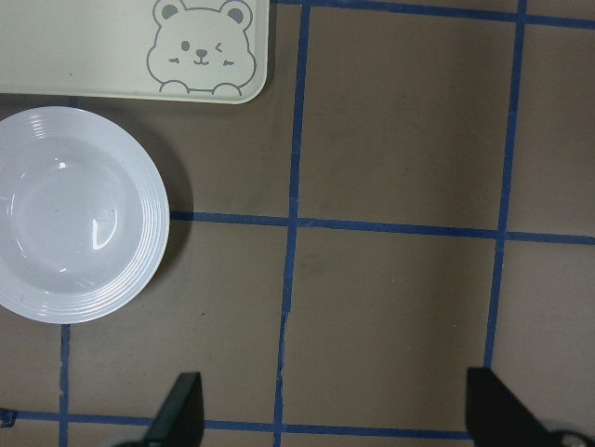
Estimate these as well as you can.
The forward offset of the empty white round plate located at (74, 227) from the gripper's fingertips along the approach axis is 31.5 centimetres.
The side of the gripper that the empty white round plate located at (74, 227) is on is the left.
